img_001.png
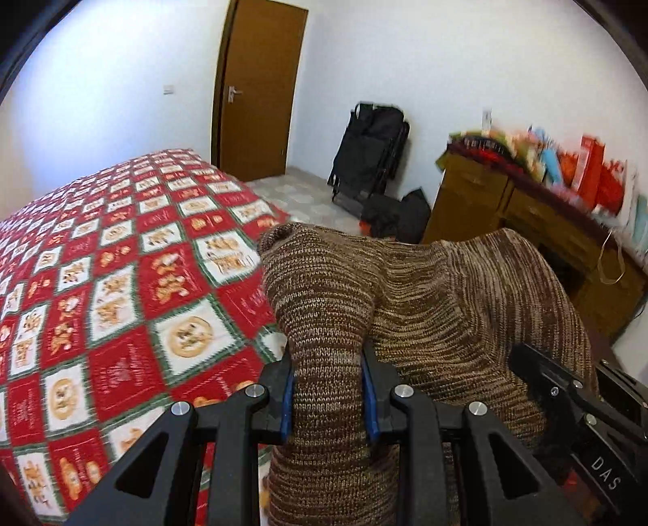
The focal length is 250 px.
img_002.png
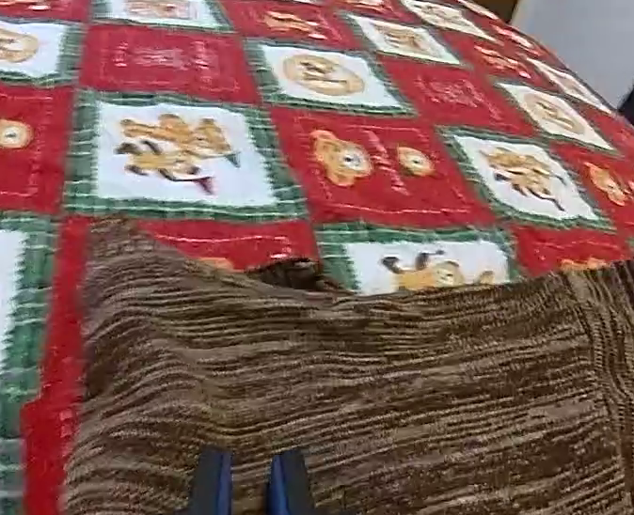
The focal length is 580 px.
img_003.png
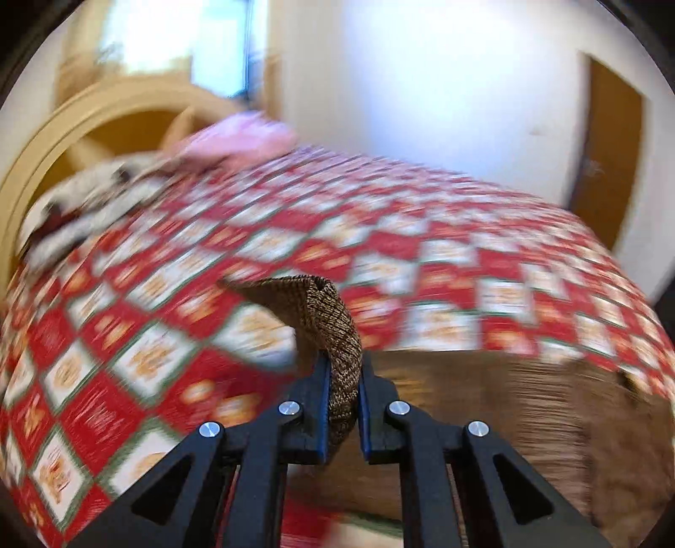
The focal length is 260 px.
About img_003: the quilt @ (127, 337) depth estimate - 22 cm.
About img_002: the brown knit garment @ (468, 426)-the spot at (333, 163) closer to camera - The brown knit garment @ (468, 426).
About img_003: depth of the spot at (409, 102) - 156 cm.
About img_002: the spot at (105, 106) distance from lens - 26 cm.
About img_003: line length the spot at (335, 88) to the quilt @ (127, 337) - 218 cm.
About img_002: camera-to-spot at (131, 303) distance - 13 cm.
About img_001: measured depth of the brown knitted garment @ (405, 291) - 15 cm.
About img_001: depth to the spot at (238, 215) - 46 cm.
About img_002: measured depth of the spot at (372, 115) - 32 cm.
